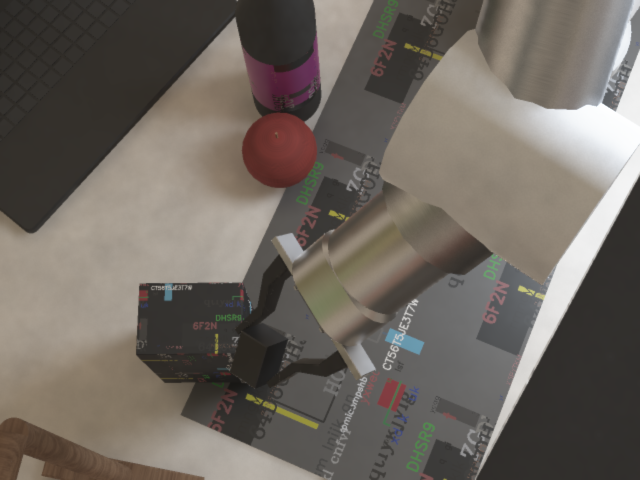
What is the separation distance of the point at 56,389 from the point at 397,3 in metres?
0.567

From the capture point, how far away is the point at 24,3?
48.15 inches

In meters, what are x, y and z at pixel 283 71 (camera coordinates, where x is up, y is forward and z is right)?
(0.165, 1.051, -0.036)

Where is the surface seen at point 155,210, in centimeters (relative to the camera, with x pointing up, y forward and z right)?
(3.2, 115.8, -17.8)

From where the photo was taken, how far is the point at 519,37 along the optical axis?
0.603 metres

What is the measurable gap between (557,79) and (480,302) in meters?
0.537

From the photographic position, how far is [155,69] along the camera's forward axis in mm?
1194

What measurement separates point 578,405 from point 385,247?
1231 millimetres

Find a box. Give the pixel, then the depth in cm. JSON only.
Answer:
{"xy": [190, 329], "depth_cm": 96.1}

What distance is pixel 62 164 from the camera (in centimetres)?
116.4

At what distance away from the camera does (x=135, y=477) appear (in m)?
1.063

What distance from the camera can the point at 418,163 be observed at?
62.3 centimetres

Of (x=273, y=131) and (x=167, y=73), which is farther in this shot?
(x=167, y=73)

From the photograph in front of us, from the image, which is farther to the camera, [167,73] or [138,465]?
[167,73]

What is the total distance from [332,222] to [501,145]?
553 millimetres

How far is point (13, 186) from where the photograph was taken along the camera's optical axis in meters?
1.159

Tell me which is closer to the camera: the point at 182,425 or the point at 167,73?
the point at 182,425

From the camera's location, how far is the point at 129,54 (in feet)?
3.939
